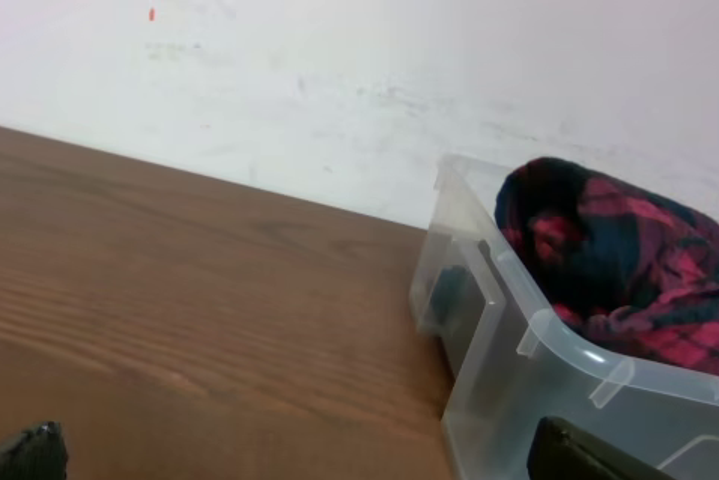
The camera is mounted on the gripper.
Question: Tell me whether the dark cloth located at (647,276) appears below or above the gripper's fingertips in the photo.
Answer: above

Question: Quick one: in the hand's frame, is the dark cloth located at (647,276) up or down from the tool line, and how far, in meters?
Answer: down: 0.034 meters

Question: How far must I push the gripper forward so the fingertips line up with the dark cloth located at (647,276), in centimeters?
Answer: 14.1 centimeters

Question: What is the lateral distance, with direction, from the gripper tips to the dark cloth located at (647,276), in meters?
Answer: right: 0.176 meters

